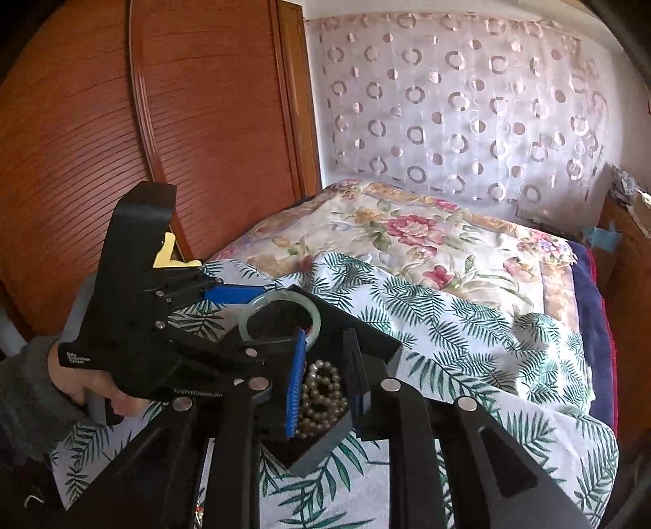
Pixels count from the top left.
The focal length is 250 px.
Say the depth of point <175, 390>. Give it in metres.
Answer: Point <175, 390> has a depth from the camera of 0.102 metres.
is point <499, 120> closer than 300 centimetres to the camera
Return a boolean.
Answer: True
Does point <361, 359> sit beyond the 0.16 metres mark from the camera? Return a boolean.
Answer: False
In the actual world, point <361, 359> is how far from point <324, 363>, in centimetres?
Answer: The distance of point <361, 359> from point <324, 363> is about 12.9 centimetres.
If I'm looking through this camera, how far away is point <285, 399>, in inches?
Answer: Along the camera's viewing axis, point <285, 399> is 3.0 inches out.
